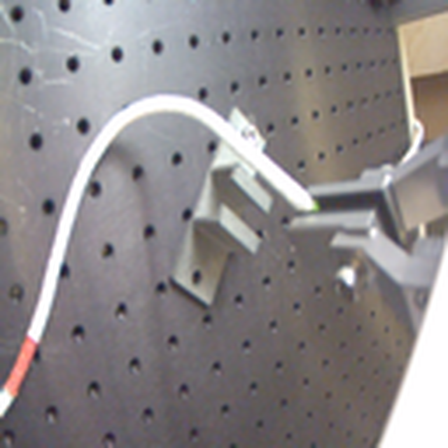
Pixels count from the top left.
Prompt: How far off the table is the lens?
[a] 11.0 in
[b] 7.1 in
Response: [b]

